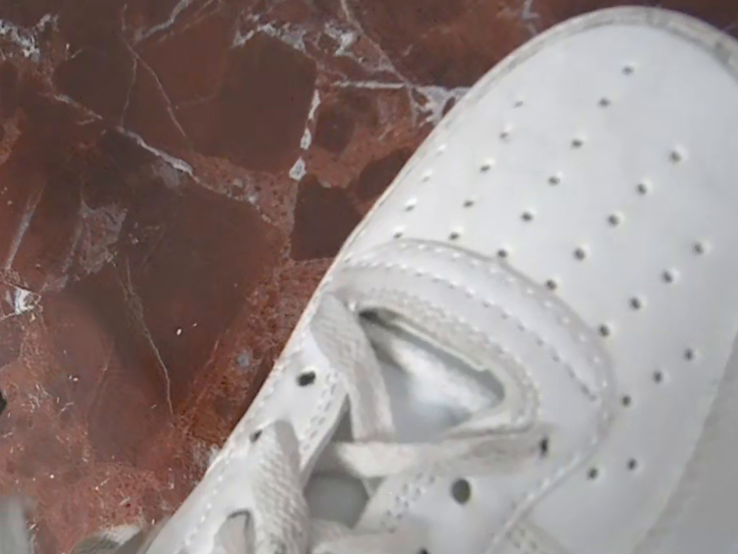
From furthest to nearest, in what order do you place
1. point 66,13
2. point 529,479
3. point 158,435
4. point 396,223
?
point 66,13 > point 158,435 > point 396,223 > point 529,479

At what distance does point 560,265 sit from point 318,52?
0.134 m

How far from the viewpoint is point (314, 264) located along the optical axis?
218 mm

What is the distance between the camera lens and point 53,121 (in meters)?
0.274

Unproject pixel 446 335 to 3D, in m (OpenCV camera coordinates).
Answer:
(0.012, 0.010, 0.127)

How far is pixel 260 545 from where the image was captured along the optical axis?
4.26 inches

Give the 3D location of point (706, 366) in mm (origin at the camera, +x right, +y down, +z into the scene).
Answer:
(56, 16, 136)

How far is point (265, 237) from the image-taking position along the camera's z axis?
22.6 centimetres

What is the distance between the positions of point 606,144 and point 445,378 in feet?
0.163

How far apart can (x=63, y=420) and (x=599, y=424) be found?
0.182 meters

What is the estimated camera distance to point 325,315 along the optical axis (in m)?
0.131

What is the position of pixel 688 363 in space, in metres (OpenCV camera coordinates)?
(0.053, 0.015, 0.134)

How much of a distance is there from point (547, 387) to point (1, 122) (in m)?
0.259

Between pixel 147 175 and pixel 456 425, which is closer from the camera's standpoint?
pixel 456 425

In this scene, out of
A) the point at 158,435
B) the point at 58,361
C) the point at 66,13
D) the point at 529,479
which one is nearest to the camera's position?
the point at 529,479

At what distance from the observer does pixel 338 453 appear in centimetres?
11.9

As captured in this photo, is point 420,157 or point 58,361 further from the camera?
point 58,361

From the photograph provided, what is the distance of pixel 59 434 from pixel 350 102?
0.146m

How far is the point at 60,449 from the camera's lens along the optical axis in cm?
22.8

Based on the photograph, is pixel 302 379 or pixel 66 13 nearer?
pixel 302 379

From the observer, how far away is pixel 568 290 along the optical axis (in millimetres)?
133

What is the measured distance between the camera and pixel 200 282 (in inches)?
9.02

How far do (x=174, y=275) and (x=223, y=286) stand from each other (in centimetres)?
2.0
